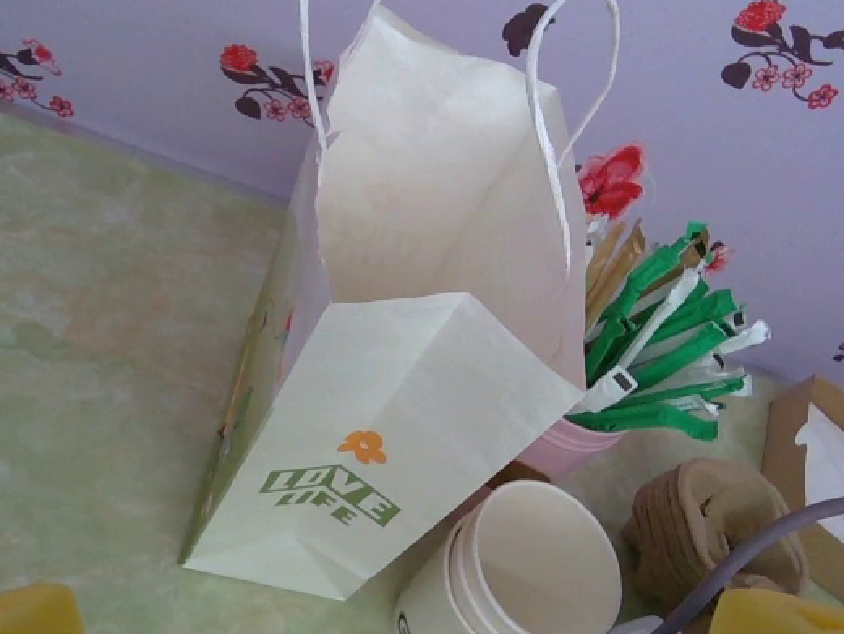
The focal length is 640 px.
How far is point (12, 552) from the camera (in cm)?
36.3
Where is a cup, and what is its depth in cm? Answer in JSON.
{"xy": [540, 560], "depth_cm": 37.8}
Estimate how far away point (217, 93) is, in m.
0.552
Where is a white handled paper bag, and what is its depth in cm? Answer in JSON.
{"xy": [413, 344], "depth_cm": 23.8}
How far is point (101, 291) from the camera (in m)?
0.480
